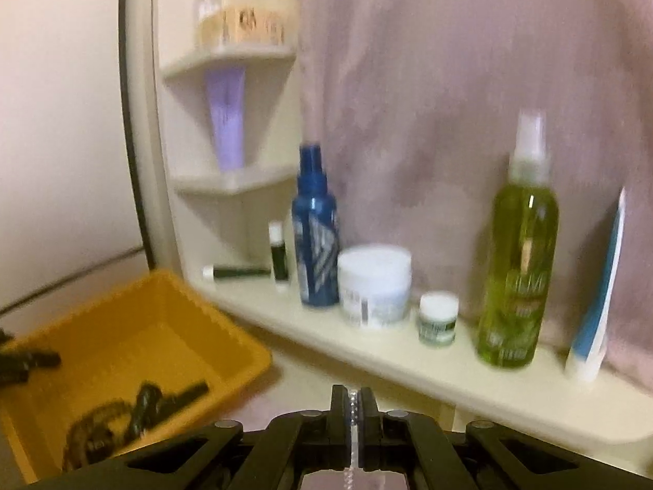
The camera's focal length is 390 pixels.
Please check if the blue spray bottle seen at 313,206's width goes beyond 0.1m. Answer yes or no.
No.
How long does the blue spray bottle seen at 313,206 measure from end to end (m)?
0.155m.
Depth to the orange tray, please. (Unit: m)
0.473m.
